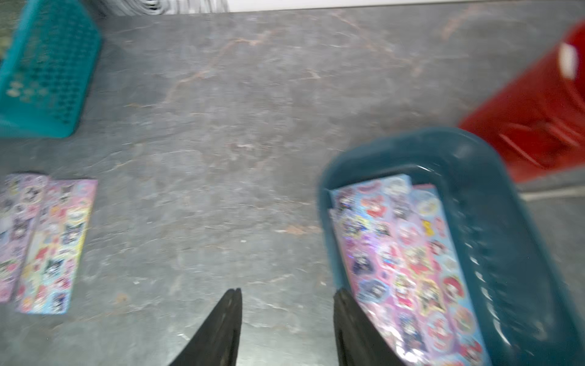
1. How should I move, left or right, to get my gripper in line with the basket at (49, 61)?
Confirmed: left.
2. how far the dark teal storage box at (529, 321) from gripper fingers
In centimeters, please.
That's about 21.7 cm.
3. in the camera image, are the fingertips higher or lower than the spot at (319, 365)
In the camera image, the fingertips appear higher than the spot at (319, 365).
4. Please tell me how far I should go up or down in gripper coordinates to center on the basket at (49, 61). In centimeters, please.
Move the gripper 10.1 cm up.
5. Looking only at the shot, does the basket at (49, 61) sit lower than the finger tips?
No.
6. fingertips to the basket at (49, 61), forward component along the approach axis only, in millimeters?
Around 259 mm to go.
